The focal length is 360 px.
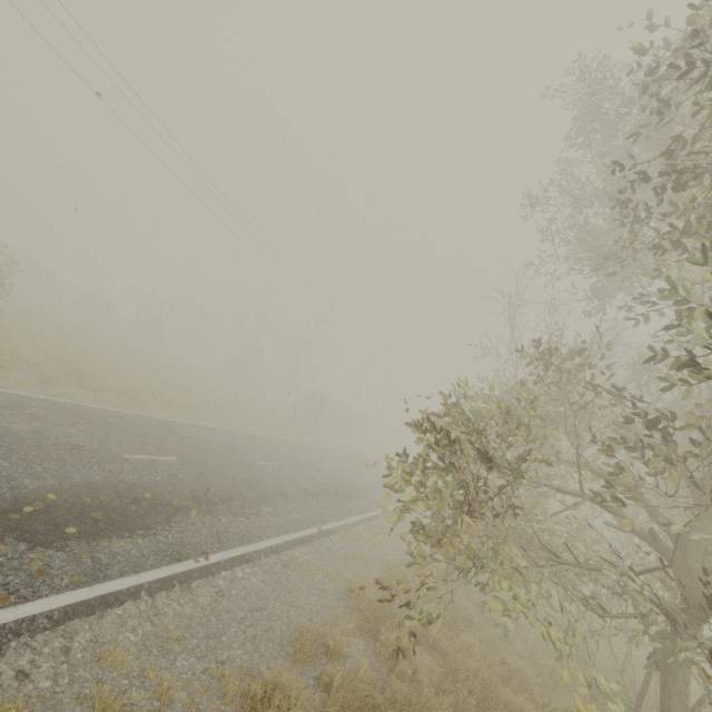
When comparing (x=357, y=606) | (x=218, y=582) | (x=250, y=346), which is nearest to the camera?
(x=218, y=582)

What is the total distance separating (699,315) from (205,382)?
89.7 feet

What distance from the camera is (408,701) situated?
4.75 meters

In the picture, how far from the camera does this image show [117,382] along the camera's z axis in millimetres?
13617

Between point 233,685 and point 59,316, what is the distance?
26.3 meters

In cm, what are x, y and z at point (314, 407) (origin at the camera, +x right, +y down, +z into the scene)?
(-315, 391, 2688)

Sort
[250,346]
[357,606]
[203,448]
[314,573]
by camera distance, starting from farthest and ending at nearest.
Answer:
[250,346]
[203,448]
[314,573]
[357,606]

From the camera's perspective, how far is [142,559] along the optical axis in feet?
17.8

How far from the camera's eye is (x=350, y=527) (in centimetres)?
1149

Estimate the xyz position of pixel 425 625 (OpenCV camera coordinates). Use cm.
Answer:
(83, 324, 427)

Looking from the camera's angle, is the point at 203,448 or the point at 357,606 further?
the point at 203,448

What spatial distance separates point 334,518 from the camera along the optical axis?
1120 cm

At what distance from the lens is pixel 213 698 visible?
4.07 m

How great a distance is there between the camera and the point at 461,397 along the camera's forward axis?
205 inches

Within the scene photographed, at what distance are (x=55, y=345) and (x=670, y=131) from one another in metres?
21.8

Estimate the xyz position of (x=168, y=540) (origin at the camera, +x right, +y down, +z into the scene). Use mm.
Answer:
(-3235, 3178, 6145)

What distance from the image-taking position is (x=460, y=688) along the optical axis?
18.2ft

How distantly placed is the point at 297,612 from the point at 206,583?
1.68 meters

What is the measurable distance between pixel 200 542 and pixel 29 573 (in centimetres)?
265

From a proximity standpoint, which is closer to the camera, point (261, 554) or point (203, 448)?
point (261, 554)

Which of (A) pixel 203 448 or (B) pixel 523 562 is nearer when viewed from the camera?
(B) pixel 523 562

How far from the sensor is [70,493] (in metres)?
5.99
